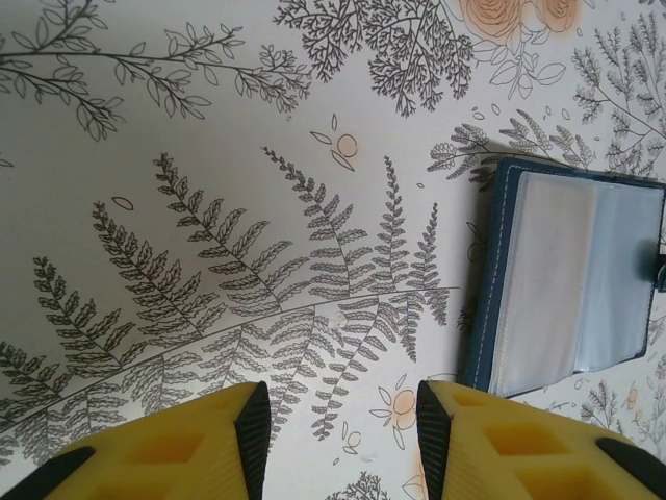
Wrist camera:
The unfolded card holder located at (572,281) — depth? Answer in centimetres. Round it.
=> Estimated at 19 cm.
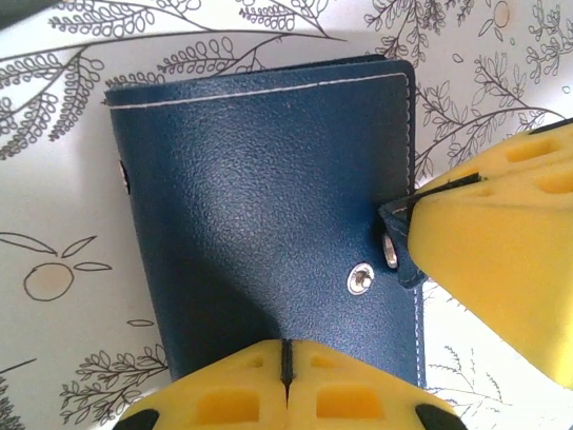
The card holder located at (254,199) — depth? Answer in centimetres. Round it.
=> Estimated at 8 cm.
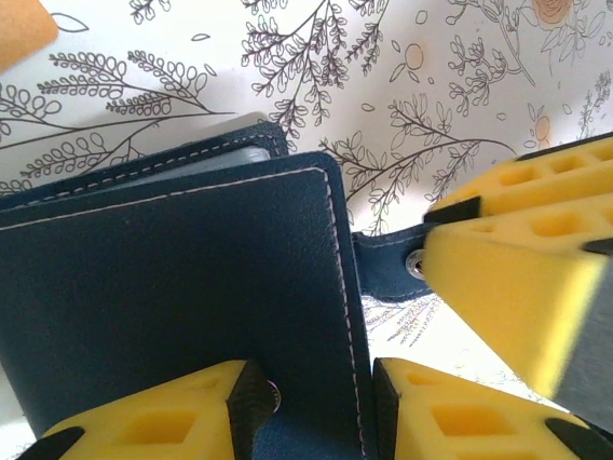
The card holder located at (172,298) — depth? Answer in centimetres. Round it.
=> Estimated at 9 cm.
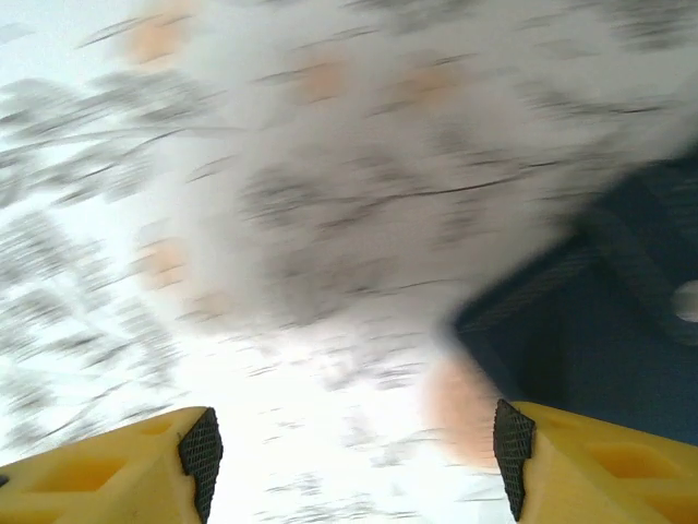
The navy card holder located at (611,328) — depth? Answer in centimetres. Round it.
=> Estimated at 11 cm.
